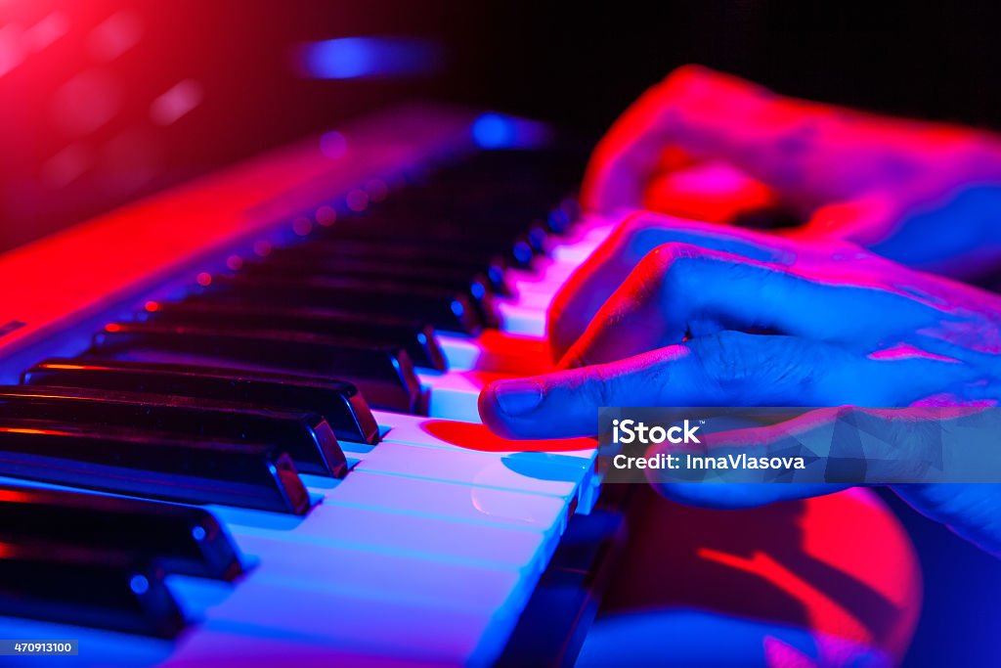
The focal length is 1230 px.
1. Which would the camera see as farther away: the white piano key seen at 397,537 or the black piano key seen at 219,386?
black piano key
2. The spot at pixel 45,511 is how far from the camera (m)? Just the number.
0.243
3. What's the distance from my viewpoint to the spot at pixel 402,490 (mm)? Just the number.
266
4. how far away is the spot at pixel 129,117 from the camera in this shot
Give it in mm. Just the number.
421
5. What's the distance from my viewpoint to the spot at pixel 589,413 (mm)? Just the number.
276
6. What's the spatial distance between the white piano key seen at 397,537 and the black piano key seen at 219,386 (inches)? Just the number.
2.7
